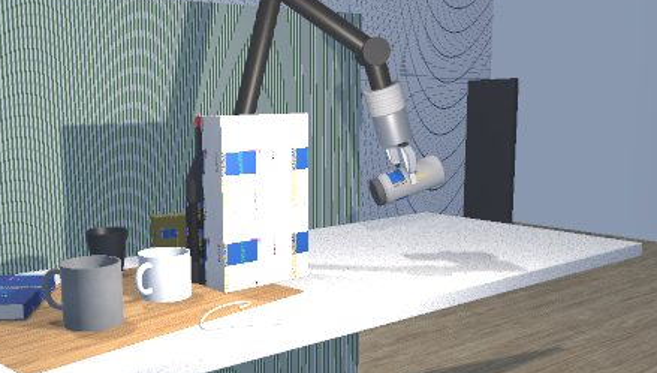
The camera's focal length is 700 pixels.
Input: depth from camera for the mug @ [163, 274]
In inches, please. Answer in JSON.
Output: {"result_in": 44.0}
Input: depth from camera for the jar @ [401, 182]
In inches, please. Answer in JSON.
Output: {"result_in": 57.6}
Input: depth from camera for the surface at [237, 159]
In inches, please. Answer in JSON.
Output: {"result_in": 46.4}
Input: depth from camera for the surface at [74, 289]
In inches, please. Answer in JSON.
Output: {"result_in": 37.7}
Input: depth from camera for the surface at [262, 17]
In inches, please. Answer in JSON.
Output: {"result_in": 53.9}
